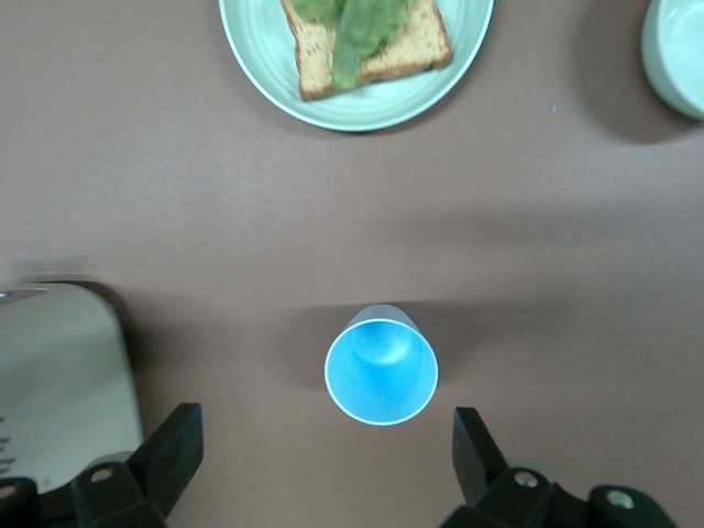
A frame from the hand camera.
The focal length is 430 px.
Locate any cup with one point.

(381, 366)

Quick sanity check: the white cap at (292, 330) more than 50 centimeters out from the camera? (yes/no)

I'd need a view that shows the white cap, and this one doesn't.

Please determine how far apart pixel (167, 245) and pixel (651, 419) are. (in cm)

45.0 centimeters

